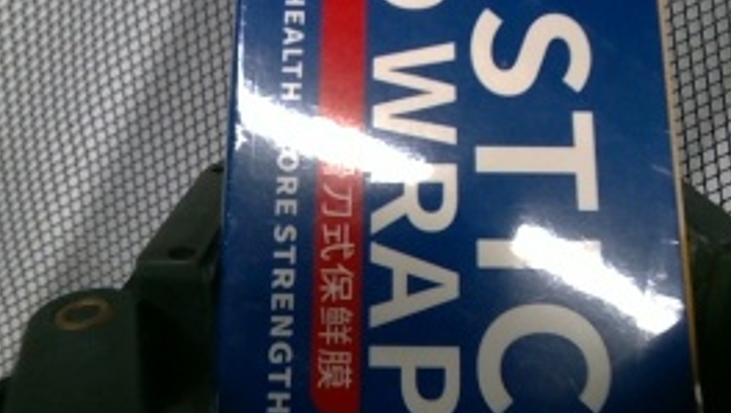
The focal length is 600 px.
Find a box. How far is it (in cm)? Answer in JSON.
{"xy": [455, 345], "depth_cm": 6.6}
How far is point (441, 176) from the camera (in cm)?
7.0
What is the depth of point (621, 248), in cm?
6.8
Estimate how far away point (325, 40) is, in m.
0.074
